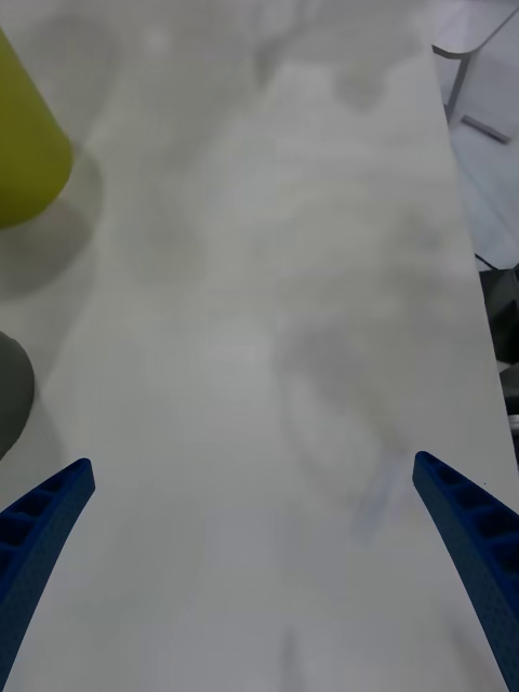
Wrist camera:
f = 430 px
Is point (451, 457) more remote from the camera than point (324, 291)?
A. Yes
B. No
B
Which is closer: point (455, 134), point (442, 174)?
A. point (442, 174)
B. point (455, 134)
A
what depth is point (421, 420) at
A. 83.8 centimetres
B. 34.8 centimetres
C. 130.0 centimetres
D. 54.0 centimetres
B
From where the camera stands, is point (244, 45) or point (285, 530) closer?
A. point (244, 45)
B. point (285, 530)
B
